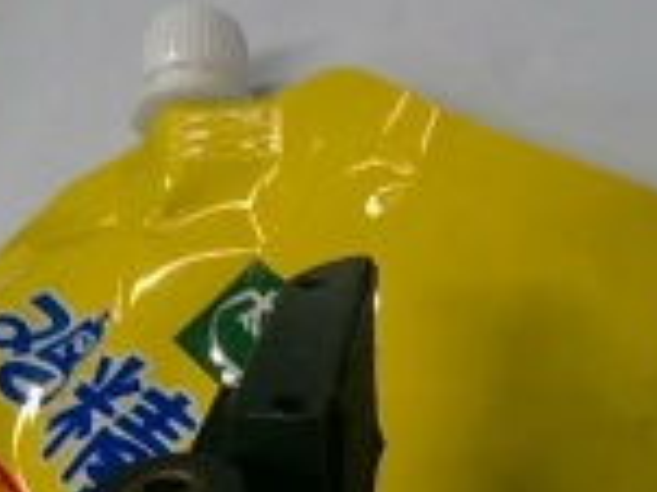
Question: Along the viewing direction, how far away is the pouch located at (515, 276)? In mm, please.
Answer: 111

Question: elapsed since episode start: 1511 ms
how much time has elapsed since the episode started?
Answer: 1511 ms

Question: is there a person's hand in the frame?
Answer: No, there's no hand in view.

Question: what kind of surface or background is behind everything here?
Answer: plain light grey surface

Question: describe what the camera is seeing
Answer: A close-up of a shiny yellow pouch with a white screw cap and blue printed characters, with a black gripper part in front of it.

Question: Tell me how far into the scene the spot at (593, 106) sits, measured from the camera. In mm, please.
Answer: 145

